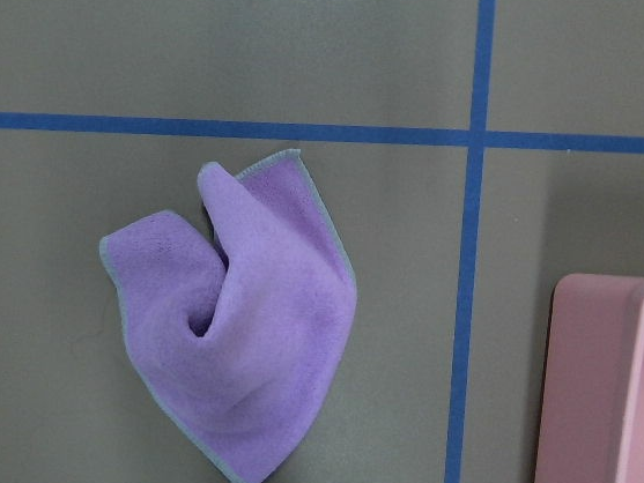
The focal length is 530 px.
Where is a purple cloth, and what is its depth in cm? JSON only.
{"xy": [236, 324], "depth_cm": 26.0}
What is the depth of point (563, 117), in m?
0.327
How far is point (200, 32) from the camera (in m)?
0.328
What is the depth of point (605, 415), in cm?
25.9
